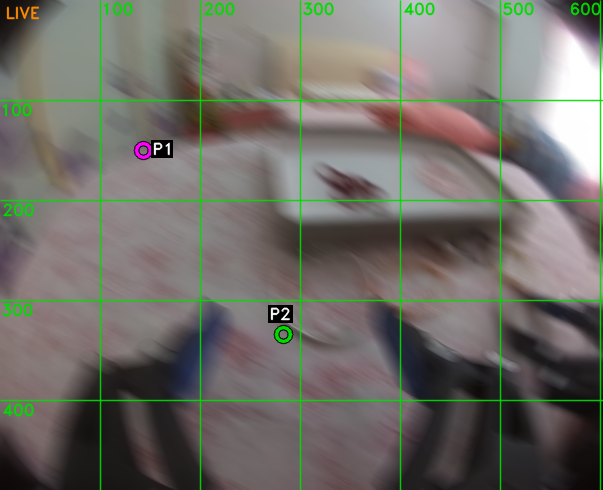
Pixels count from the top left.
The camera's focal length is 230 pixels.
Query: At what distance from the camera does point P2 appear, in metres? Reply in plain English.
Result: I'd estimate 0.137 m.
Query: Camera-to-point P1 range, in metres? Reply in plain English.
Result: Looks like 1.129 m.
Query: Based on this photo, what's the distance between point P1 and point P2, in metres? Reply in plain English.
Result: They're about 1.548 m apart.
